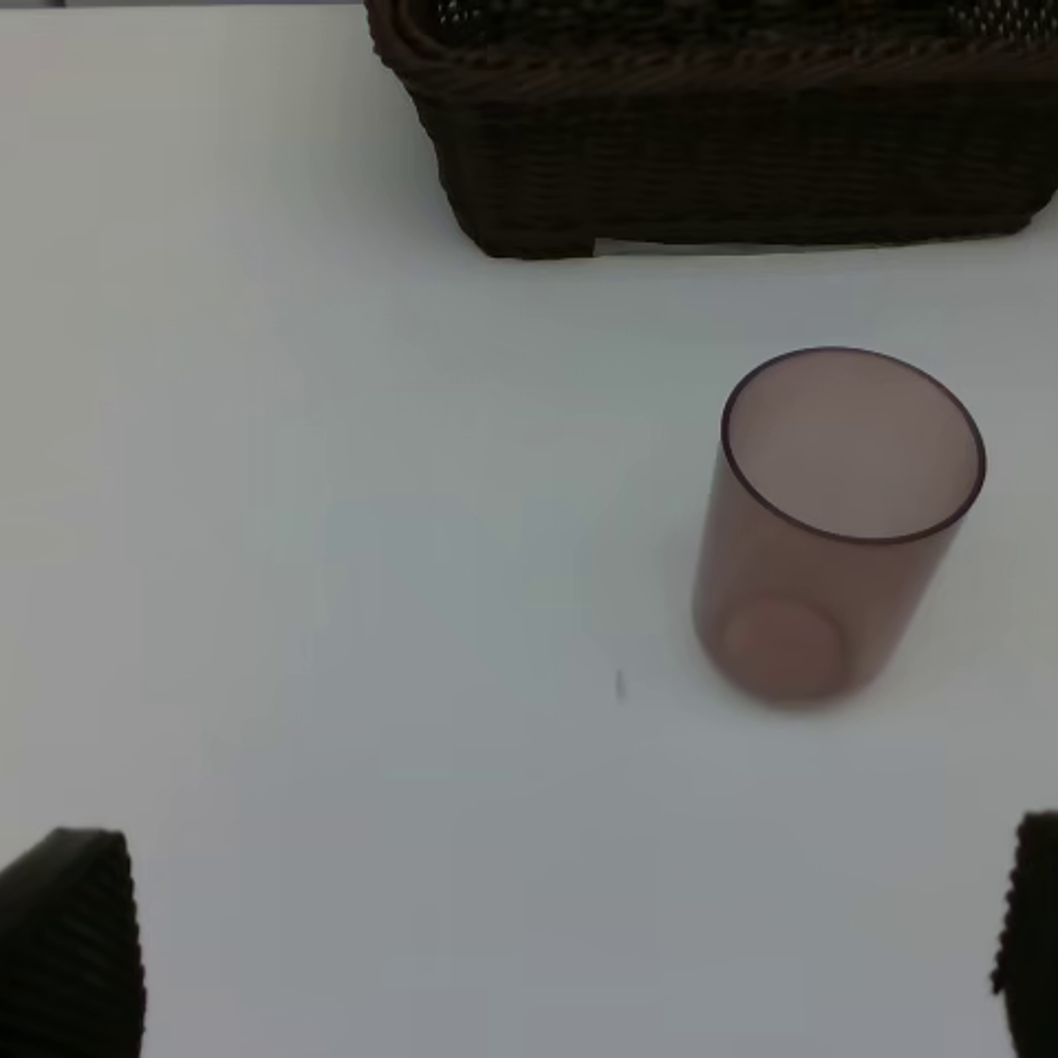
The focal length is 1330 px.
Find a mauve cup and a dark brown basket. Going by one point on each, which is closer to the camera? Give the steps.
Mauve cup: at (854, 461), depth: about 38.9 cm
Dark brown basket: at (583, 120), depth: about 46.7 cm
Comparison: 38.9 < 46.7
Answer: mauve cup
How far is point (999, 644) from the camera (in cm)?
42.8
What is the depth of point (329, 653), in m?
0.416
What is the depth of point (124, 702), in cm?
40.2
